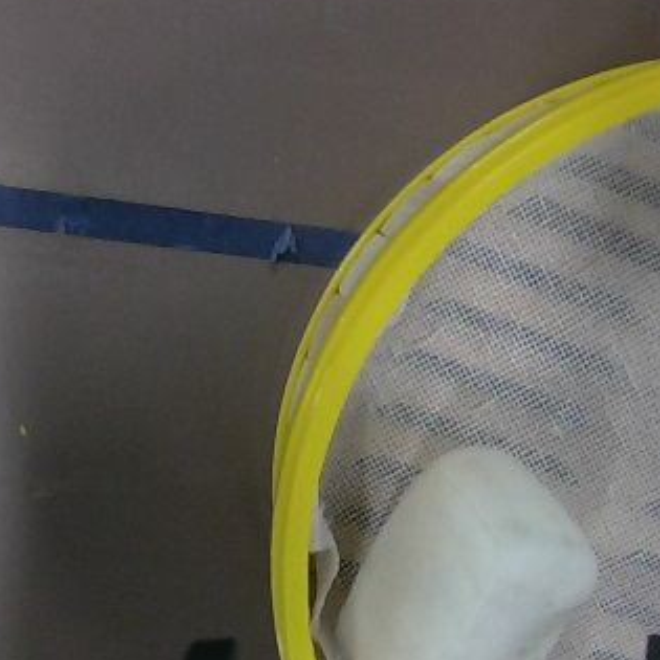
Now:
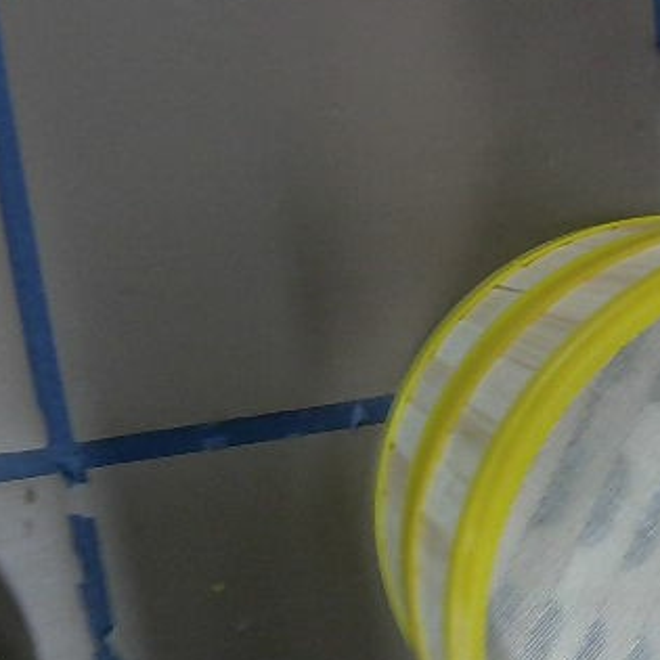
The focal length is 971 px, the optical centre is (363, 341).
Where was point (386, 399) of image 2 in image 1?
[335, 235]
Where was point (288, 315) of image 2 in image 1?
[222, 73]
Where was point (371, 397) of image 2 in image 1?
[310, 226]
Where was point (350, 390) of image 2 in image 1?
[285, 209]
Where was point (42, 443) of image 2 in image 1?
out of view
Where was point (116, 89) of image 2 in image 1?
out of view
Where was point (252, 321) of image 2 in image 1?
[169, 67]
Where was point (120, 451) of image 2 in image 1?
out of view
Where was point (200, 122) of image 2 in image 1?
out of view
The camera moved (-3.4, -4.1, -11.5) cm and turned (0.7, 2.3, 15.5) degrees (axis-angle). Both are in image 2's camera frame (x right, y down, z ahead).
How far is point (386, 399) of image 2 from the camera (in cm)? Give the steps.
Same point in image 1: (335, 235)
Lens distortion: small
Without the rotation = (335, 235) rotated by (-0.7, -2.3, -15.5) degrees = (271, 263)
Shift in y = 263 - 399 = -136 px
Pixels from centre = 263 - 341 = -78 px
Depth = (focal length * move down - pixels from centre * move ahead) / shift = (971 * (-4.1) - (-78) * (-11.5)) / (-136) = (-3981.1 - 897) / (-136) = -4878.1 / (-136) = 35.9 cm
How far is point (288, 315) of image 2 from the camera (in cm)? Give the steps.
Same point in image 1: (222, 73)
Lens distortion: small
Without the rotation = (222, 73) rotated by (-0.7, -2.3, -15.5) degrees = (117, 136)
Shift in y = 136 - 315 = -179 px
Pixels from centre = 136 - 341 = -205 px
Depth = (focal length * move down - pixels from centre * move ahead) / shift = (971 * (-4.1) - (-205) * (-11.5)) / (-179) = (-3981.1 - 2357.5) / (-179) = -6338.6 / (-179) = 35.4 cm
